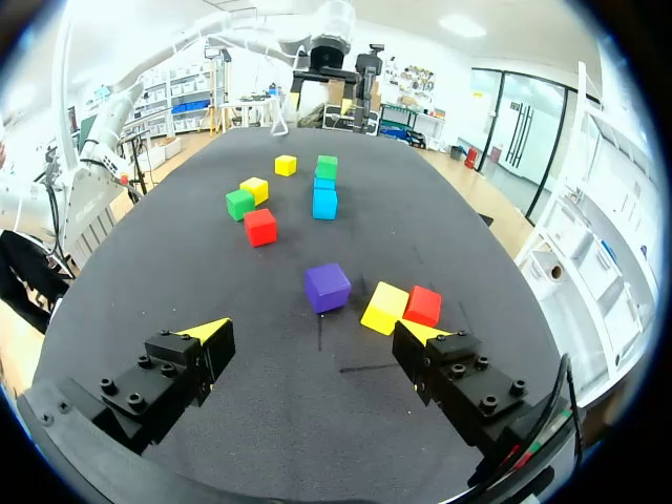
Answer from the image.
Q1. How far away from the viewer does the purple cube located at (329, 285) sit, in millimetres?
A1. 180 mm

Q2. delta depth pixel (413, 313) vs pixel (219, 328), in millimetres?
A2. 80 mm

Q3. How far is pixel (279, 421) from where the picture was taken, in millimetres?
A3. 117 mm

